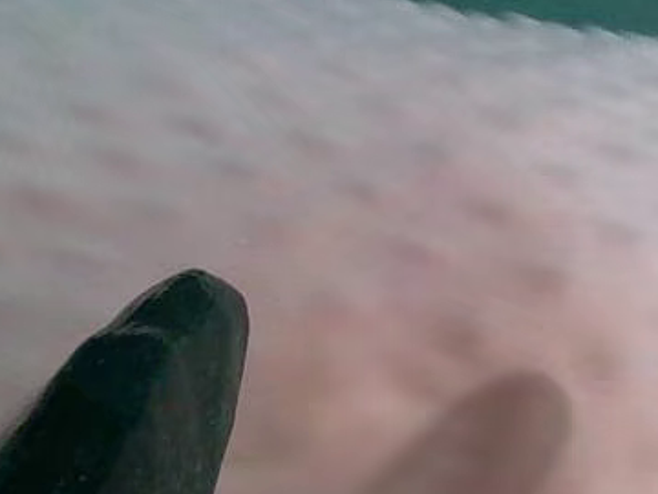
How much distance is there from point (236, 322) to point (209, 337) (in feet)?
0.04

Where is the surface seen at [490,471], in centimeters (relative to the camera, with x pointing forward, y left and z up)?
(11.3, -2.5, -3.5)

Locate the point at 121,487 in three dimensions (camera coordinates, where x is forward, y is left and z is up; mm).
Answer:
(66, 18, -21)

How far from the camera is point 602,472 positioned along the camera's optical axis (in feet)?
0.36

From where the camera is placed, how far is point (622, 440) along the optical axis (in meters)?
0.11

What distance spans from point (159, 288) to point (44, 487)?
0.04 meters

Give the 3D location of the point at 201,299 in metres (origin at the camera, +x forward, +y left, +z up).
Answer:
(0.094, 0.015, -0.007)

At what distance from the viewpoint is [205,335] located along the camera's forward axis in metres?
0.09

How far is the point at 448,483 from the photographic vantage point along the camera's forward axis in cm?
11.3

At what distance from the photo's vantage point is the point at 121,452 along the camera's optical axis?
0.07 meters

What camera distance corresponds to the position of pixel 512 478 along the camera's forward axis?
0.11 m

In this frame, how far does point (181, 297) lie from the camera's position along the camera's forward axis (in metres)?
0.10

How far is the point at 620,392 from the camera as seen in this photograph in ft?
0.38

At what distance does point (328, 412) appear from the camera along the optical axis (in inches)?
4.55
